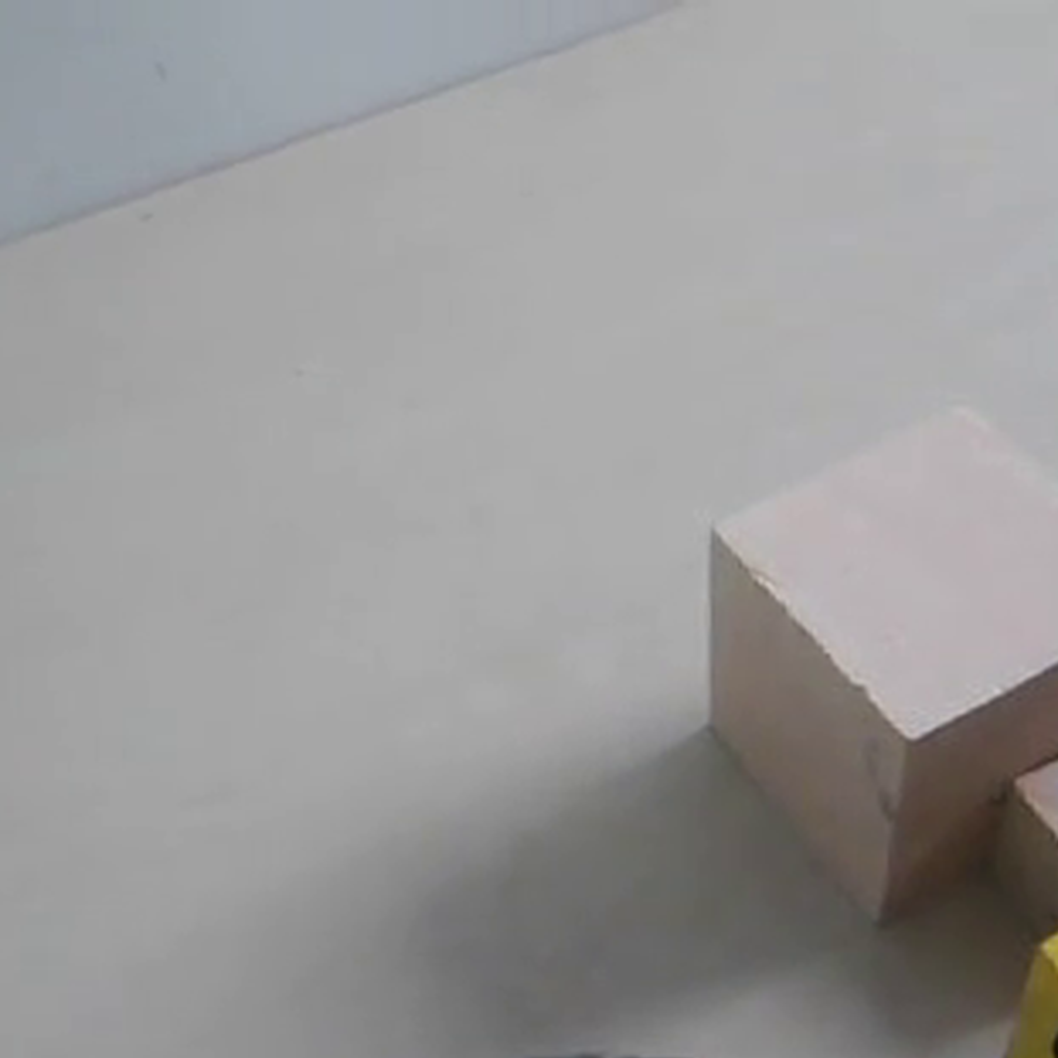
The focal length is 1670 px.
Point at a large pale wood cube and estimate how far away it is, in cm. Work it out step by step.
Location: (927, 631)
Edge pixels: (783, 497), (1031, 768)
Size in pixels = √((1031 - 783)² + (768 - 497)²) = 367 px
Physical size ≈ 8.8 cm
Distance = focal length · physical size / size in pixels = 1670 · 8.8 / 367 = 40.0 cm
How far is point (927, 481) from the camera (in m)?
0.410
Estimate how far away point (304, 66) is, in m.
0.628
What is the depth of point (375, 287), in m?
0.593
